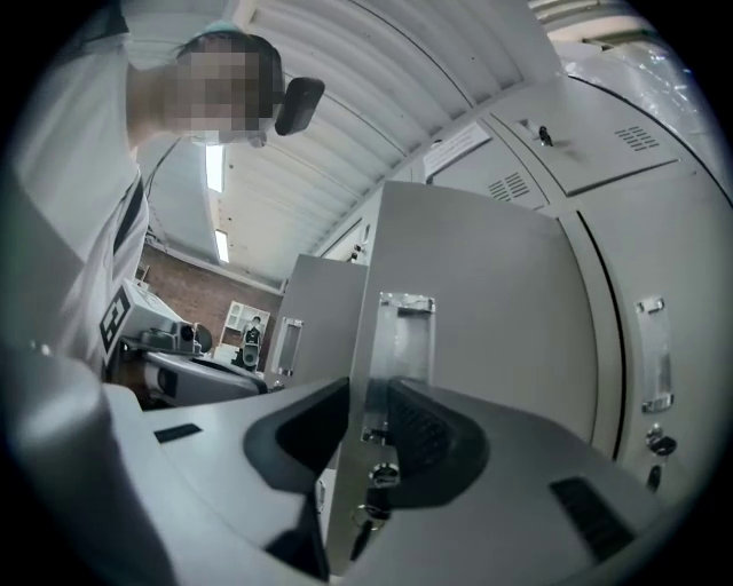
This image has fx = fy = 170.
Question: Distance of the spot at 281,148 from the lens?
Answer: 133.9 centimetres.

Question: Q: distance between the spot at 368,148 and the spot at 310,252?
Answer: 211.7 centimetres.

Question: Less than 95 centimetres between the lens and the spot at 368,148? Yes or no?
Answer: No.

